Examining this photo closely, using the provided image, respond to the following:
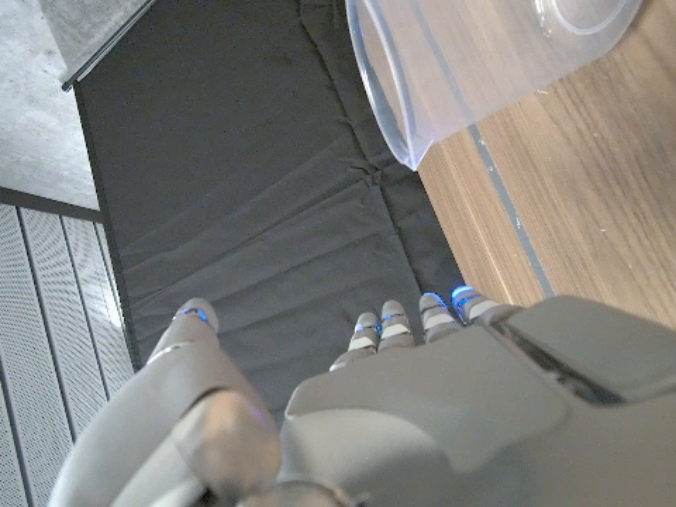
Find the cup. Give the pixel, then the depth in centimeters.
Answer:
(473,64), 13.1 centimeters

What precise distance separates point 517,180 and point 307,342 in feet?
1.55

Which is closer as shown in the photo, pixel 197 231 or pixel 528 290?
pixel 528 290

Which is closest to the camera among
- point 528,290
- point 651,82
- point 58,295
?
point 651,82

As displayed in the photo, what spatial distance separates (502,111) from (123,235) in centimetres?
83.4

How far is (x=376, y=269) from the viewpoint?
59.0 centimetres

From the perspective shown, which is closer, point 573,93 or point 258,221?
point 573,93

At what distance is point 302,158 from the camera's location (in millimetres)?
622

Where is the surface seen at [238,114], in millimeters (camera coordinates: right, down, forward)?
(-215, -272, 654)

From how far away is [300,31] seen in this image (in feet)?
1.99

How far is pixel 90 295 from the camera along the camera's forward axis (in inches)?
43.37

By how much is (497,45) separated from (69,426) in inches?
54.09

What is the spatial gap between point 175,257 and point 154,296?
0.11 m

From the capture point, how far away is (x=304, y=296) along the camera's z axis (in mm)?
625

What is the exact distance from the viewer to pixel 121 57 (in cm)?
72.8

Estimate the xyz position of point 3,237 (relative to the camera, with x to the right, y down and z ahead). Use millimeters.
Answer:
(-1102, -50, 902)

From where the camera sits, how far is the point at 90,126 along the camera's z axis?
0.77m

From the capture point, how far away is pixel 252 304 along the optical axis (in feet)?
2.14
